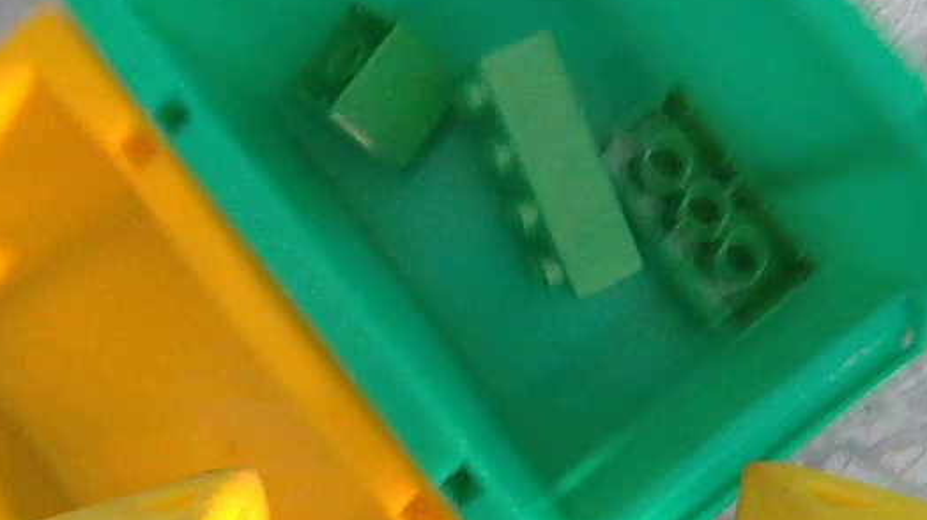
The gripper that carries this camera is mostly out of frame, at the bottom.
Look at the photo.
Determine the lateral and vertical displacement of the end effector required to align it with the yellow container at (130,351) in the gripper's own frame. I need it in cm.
Move 11.1 cm left and 4.7 cm down.
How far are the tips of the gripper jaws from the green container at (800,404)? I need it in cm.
Approximately 10.1 cm.
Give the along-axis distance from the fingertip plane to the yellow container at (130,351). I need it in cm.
10.4 cm ahead.
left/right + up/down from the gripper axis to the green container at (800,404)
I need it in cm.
It's 7.1 cm right and 3.3 cm down in the gripper's frame.
